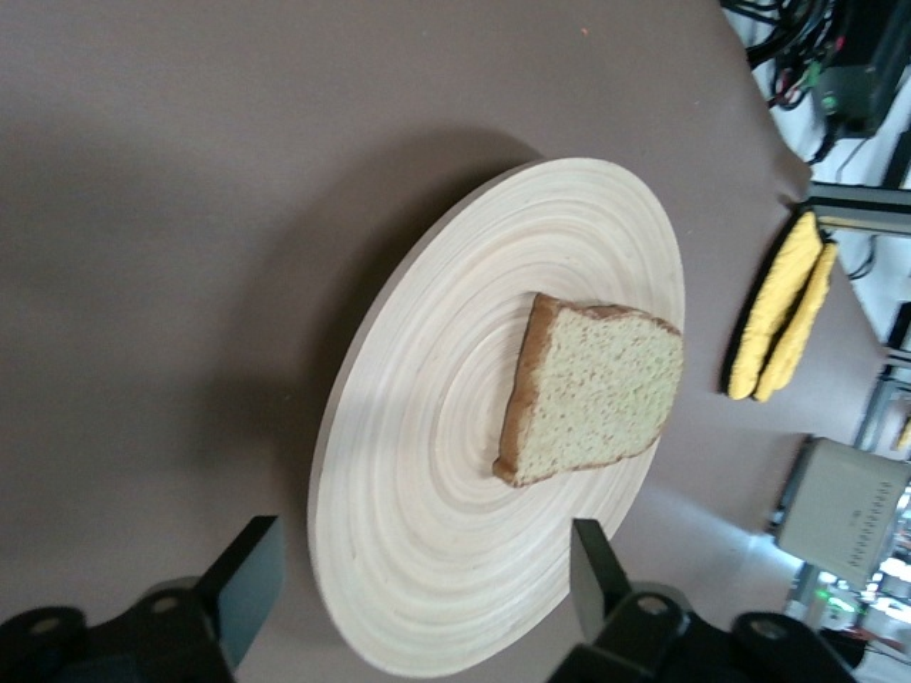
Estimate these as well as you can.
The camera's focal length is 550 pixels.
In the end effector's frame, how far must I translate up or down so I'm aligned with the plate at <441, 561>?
7.5 centimetres down
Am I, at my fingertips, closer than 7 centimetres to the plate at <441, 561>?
No
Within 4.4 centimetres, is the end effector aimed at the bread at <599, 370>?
No
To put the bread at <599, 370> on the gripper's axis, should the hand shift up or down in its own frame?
Up
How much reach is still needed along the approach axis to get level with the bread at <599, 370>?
18.6 centimetres
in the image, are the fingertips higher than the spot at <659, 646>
Yes
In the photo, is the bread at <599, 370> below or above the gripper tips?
Above
